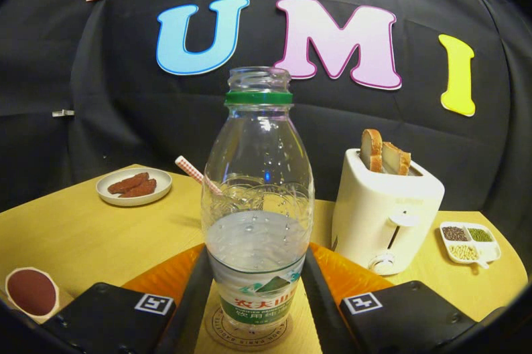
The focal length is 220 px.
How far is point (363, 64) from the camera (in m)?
0.47
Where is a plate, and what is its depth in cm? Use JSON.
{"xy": [162, 177], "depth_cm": 56.5}
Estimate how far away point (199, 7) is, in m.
0.53
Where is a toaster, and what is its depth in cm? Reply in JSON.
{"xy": [385, 209], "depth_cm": 20.4}
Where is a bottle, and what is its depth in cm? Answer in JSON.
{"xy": [257, 200], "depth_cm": 9.2}
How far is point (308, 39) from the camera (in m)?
0.48
